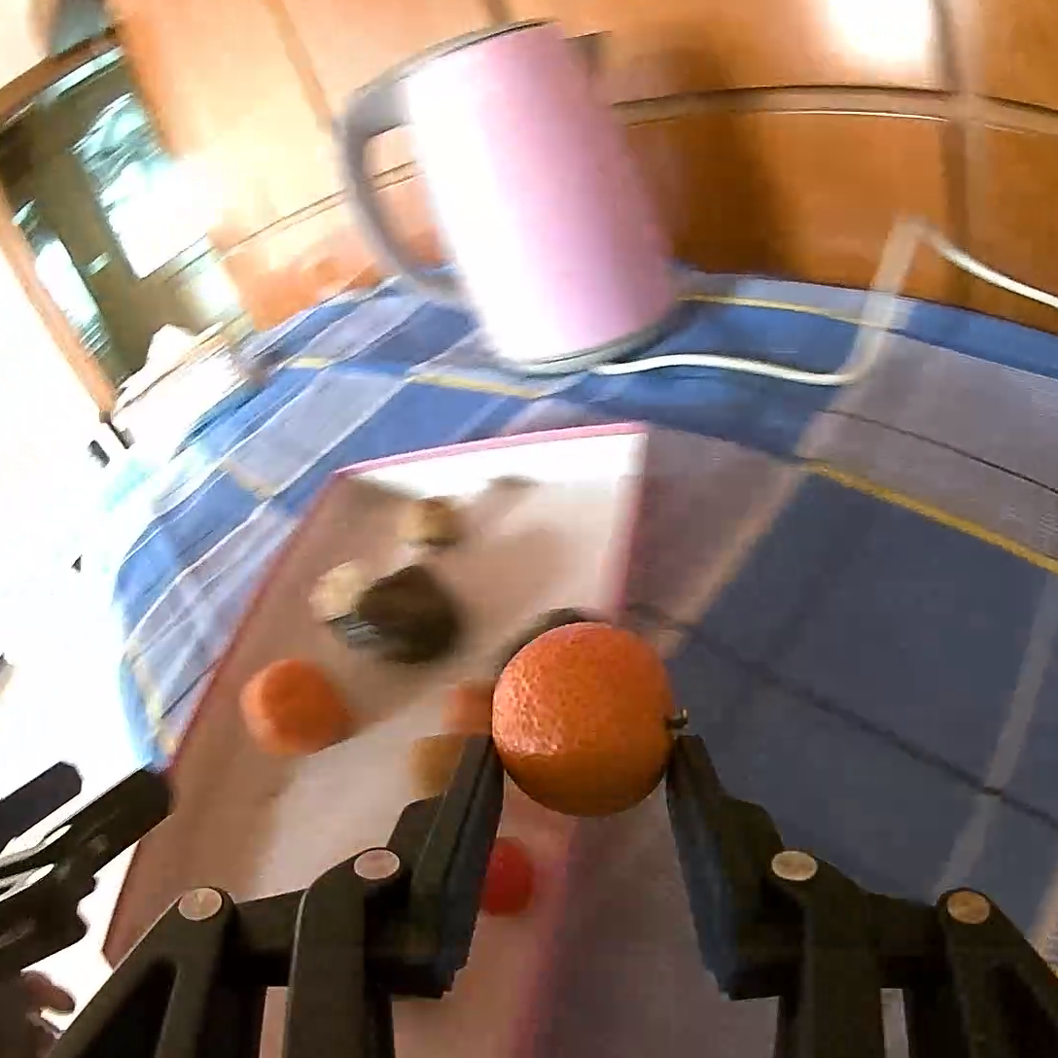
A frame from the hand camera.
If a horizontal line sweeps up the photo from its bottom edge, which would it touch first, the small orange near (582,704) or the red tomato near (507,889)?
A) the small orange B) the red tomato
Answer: B
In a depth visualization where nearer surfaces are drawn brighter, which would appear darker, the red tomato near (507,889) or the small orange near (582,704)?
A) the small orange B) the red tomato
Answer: B
